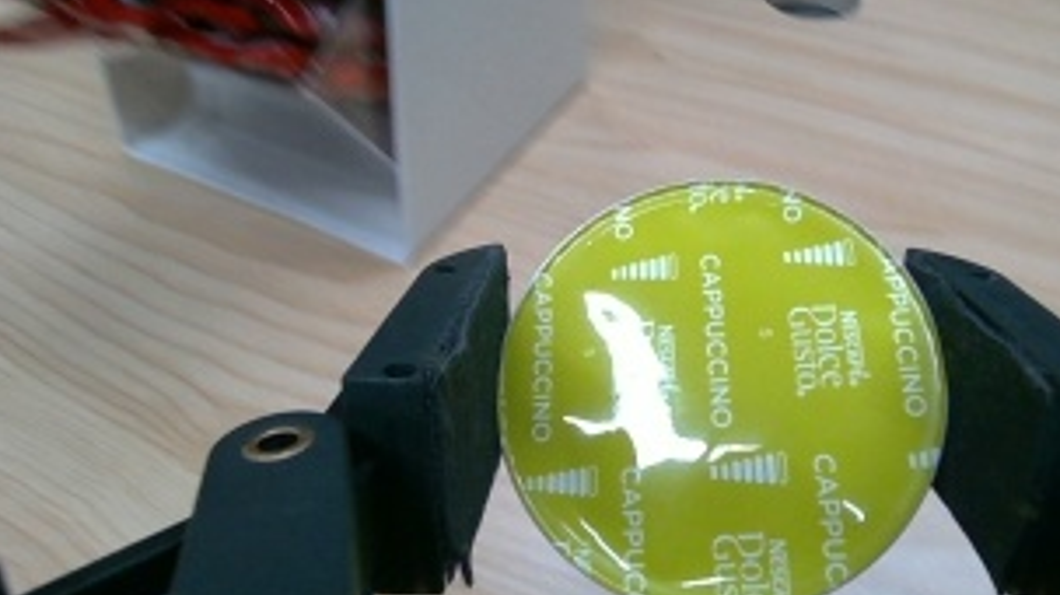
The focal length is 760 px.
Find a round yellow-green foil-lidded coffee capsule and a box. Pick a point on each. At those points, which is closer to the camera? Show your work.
Round yellow-green foil-lidded coffee capsule: at (725, 369), depth ~ 7.6 cm
Box: at (246, 148), depth ~ 29.3 cm
Compare the depths: 7.6 < 29.3
Closer to the camera: round yellow-green foil-lidded coffee capsule
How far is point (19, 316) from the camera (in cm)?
23.9
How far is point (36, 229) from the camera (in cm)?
26.5
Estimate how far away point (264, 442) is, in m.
0.07
